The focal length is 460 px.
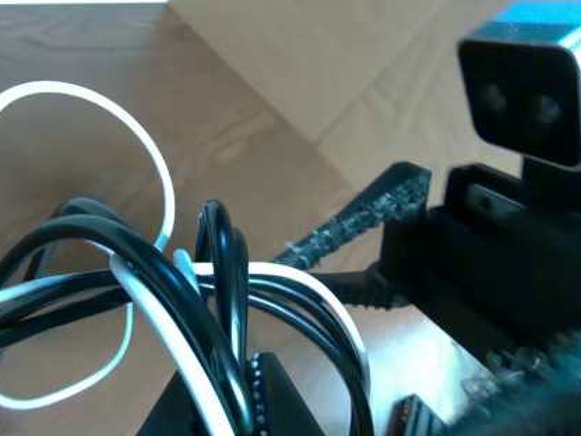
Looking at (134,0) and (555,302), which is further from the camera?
(134,0)

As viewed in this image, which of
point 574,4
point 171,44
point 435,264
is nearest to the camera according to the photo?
point 574,4

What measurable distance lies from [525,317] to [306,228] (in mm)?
525

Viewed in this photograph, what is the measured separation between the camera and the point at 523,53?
0.442ft

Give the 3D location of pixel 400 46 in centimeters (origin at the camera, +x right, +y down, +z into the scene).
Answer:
(17.3, -27.5, 75.6)

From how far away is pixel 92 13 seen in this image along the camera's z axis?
682mm

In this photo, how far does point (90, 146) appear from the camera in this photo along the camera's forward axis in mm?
504

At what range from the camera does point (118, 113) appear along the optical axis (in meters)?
0.552

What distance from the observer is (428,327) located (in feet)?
2.445

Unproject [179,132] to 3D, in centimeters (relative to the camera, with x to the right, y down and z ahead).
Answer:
(-16.0, -12.3, 63.6)

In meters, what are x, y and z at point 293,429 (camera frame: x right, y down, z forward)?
(0.000, 0.031, 0.066)

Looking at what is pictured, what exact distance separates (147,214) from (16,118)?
0.577ft

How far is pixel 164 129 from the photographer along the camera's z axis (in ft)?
2.028

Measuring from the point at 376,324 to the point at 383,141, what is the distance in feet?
1.101

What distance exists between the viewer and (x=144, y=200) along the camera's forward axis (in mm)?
510

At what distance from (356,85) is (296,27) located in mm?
148

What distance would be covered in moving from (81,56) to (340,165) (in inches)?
19.29

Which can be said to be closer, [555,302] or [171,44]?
[555,302]

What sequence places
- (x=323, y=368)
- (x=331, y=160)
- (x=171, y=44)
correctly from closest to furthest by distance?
1. (x=323, y=368)
2. (x=171, y=44)
3. (x=331, y=160)

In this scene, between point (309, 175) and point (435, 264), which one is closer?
point (435, 264)

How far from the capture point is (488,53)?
0.145 metres

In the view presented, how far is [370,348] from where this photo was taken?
614 mm

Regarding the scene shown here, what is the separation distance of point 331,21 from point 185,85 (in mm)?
271
